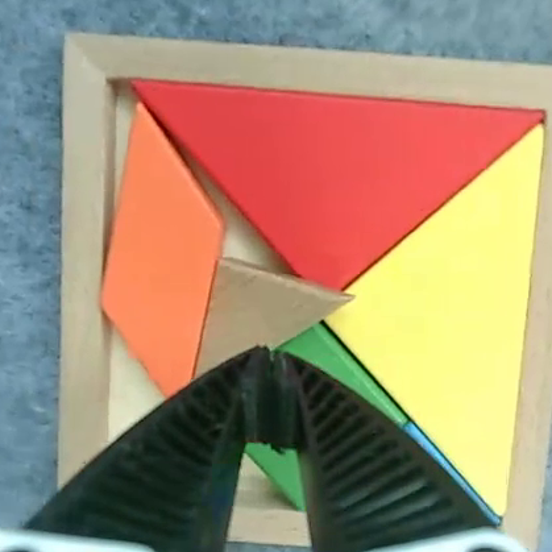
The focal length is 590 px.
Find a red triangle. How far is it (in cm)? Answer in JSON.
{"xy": [323, 161], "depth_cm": 13.9}
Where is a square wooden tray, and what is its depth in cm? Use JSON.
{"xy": [86, 266], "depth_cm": 14.5}
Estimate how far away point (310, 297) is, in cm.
14.0
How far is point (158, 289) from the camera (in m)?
0.14
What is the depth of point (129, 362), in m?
0.15
